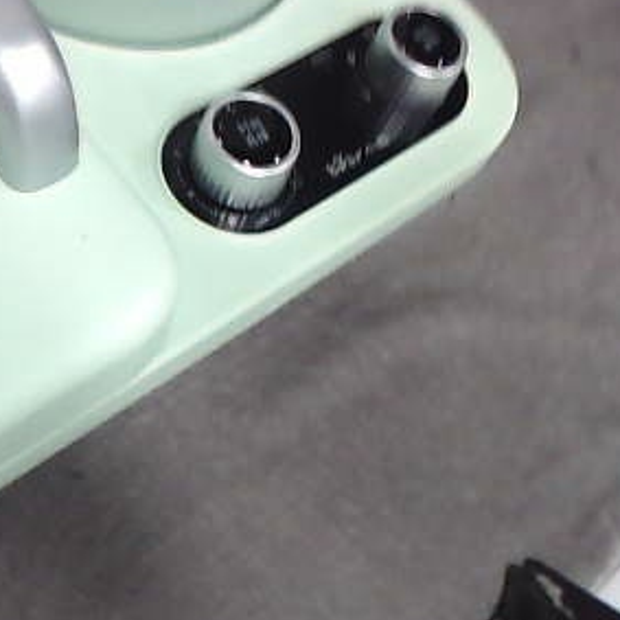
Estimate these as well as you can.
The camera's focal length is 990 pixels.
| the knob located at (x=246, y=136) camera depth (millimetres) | 315 |
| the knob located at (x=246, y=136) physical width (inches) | 1.3 |
